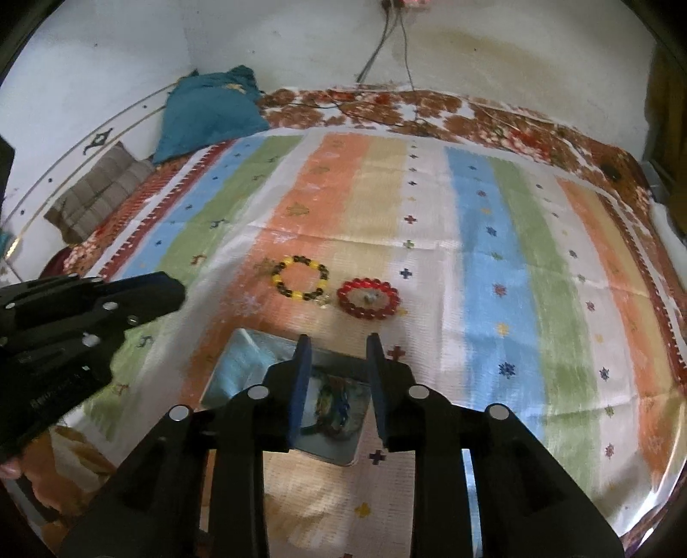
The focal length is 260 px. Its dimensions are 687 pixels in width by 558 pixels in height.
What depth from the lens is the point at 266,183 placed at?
0.510 meters

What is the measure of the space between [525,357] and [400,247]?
23.5 centimetres

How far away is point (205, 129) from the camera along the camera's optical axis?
0.655 metres

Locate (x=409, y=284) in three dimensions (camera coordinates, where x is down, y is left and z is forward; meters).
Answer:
(0.006, -0.087, 0.337)

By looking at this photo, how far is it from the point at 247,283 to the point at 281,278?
0.049 meters

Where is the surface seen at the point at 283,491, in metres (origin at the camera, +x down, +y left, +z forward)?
(0.202, 0.057, 0.189)

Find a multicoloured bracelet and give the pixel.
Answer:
[335, 407]

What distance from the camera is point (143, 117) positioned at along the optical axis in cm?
66.5

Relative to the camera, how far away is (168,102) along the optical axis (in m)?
0.712

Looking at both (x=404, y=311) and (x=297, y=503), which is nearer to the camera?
(x=297, y=503)

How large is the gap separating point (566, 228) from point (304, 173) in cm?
57.3

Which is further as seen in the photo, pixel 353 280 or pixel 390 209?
pixel 390 209

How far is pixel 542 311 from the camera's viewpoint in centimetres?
29.4

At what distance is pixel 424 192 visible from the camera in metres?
0.460

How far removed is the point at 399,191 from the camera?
1.529 feet

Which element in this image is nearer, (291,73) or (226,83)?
(226,83)

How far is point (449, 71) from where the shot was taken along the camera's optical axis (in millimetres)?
667

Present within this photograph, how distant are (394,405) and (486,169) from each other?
630 millimetres
